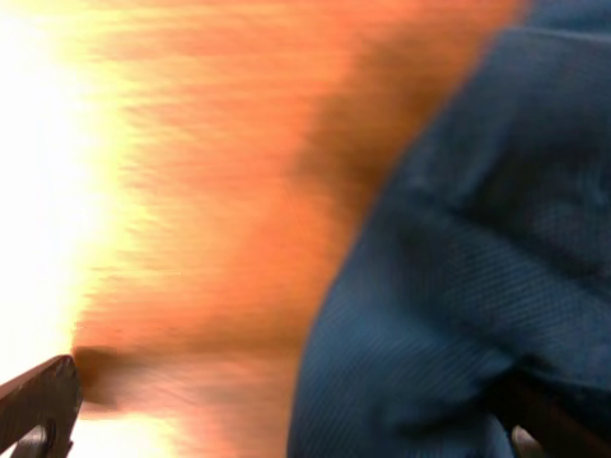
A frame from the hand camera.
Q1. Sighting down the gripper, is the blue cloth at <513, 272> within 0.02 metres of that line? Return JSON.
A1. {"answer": false}

